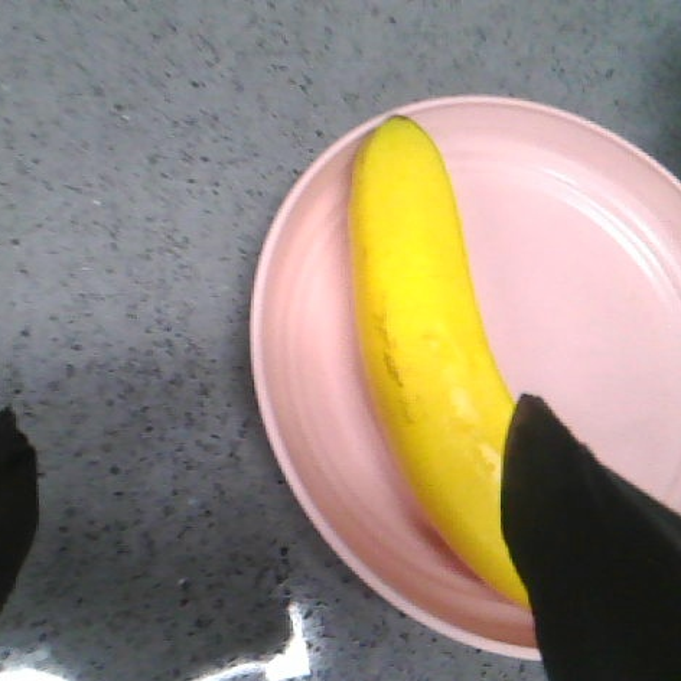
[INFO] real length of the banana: 5.9 in
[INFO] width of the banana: 1.6 in
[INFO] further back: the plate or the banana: The plate
